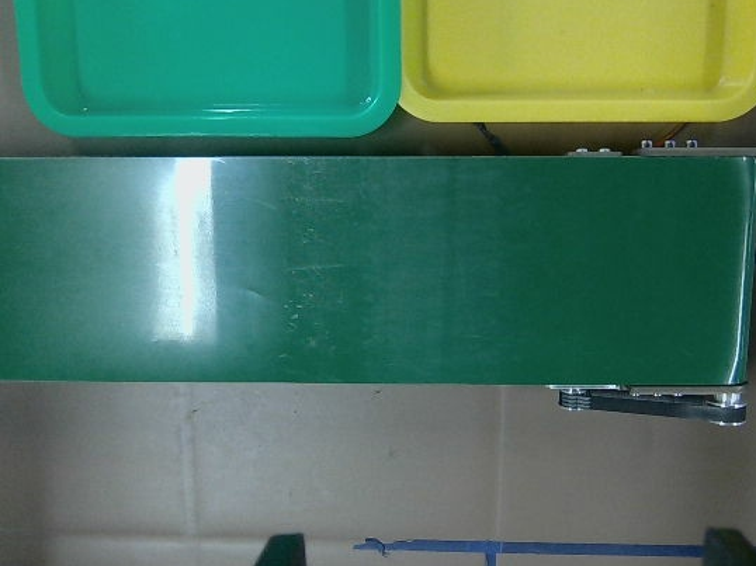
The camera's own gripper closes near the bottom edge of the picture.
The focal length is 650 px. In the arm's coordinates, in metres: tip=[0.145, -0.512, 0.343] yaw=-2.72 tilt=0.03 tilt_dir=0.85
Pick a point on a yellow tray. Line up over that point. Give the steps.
Yellow tray: at (500, 47)
Spot straight below the gripper: (482, 355)
Error right in the picture ≈ 0.016 m
Error up in the picture ≈ 0.213 m
Picture right, in the arm's axes = (cos(yaw), sin(yaw)) = (cos(-2.72), sin(-2.72)) = (-0.912, -0.409)
Picture up, in the arm's axes = (-sin(yaw), cos(yaw)) = (0.409, -0.912)
Move = error right * picture right + error up * picture up = 0.016 * (-0.912, -0.409) + 0.213 * (0.409, -0.912) = (0.073, -0.201) m
Goal = tip + move = (0.145, -0.512) + (0.073, -0.201) = (0.218, -0.713) m
Length of the move = sqrt(0.073^2 + (-0.201)^2) = 0.214 m
Lined up to begin with (within 0.02 m)? 0.214 >= 0.02, so no
